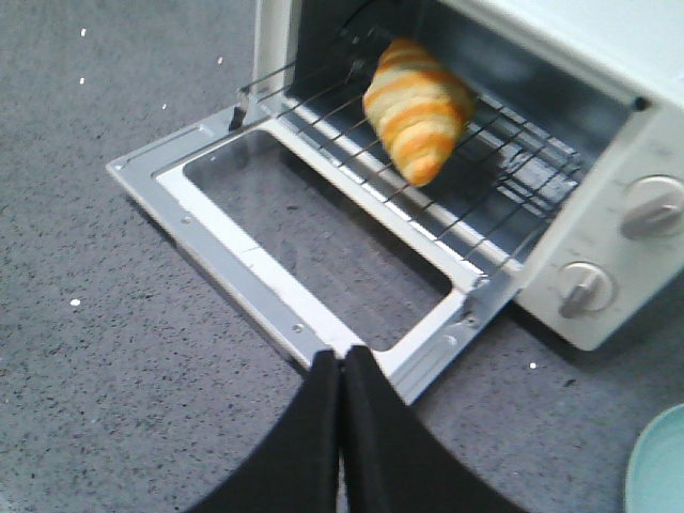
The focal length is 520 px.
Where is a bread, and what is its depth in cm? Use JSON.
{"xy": [419, 107], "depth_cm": 36.9}
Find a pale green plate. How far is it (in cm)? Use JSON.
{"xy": [654, 486], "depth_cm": 33.4}
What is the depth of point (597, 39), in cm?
27.7
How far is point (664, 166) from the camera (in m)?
0.275
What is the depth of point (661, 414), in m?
0.378
